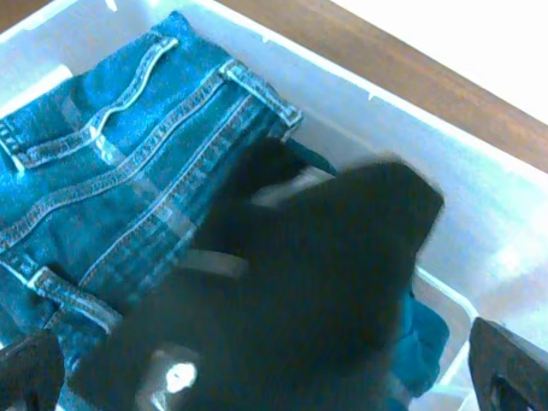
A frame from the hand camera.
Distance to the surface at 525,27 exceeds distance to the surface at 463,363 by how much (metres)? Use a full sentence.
The camera's distance to the surface at 525,27 is greater than its distance to the surface at 463,363 by 0.263 m.
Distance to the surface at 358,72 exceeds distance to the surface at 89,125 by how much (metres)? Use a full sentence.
The camera's distance to the surface at 358,72 is greater than its distance to the surface at 89,125 by 0.159 m.
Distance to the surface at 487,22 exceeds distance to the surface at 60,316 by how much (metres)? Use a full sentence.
The camera's distance to the surface at 487,22 is greater than its distance to the surface at 60,316 by 0.160 m.
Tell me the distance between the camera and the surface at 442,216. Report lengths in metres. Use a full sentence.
The distance between the lens and the surface at 442,216 is 0.241 m.
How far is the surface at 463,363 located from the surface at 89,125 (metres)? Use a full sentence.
A string stretched from the surface at 463,363 to the surface at 89,125 would measure 0.263 m.
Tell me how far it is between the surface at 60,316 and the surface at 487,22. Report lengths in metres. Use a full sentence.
Going straight from the surface at 60,316 to the surface at 487,22 covers 0.422 m.
